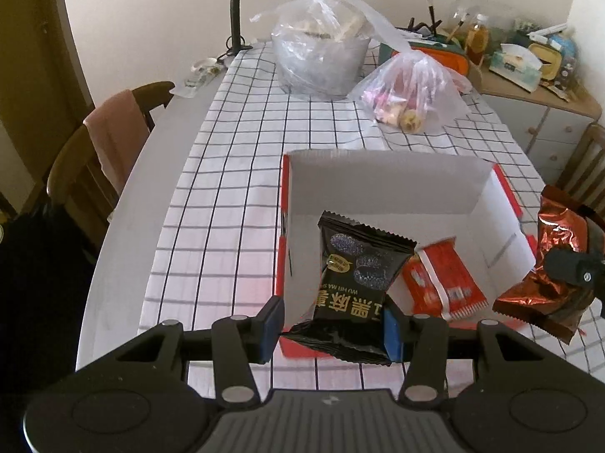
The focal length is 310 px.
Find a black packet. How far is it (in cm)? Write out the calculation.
Location: (362, 258)
Edge pixels: (334, 356), (375, 228)
Size in the image = sqrt((375 - 334)^2 + (356 - 228)^2) = 134 px
Physical size: about 6.2 cm
Distance = focal length * physical size / size in the image = 310 * 6.2 / 134 = 14.3 cm
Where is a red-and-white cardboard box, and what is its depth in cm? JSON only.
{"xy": [422, 197], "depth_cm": 41.3}
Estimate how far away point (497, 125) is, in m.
0.617
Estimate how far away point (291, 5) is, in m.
0.519
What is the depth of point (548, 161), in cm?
91.3
